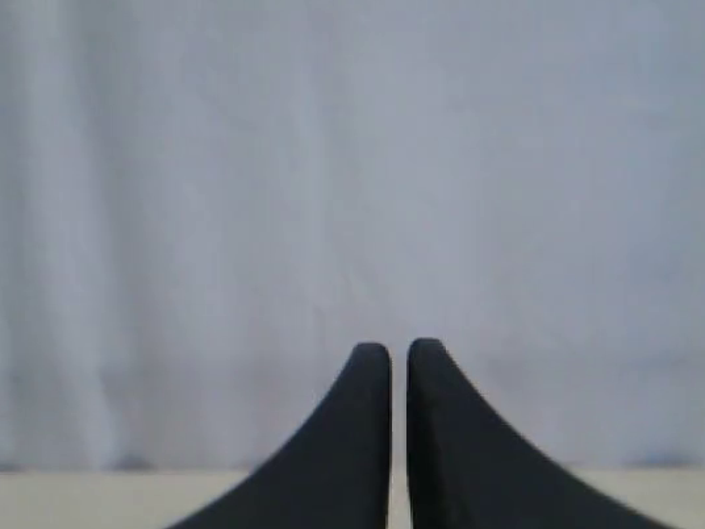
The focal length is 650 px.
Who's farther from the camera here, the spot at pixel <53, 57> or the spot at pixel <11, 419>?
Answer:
spot at pixel <11, 419>
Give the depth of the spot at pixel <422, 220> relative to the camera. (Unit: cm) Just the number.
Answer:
65.0
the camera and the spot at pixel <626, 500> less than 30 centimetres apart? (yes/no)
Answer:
No.
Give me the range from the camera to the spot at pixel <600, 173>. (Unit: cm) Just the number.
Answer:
62.0
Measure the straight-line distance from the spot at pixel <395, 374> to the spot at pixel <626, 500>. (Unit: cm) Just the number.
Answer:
25.7
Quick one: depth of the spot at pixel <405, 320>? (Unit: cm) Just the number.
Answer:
68.4
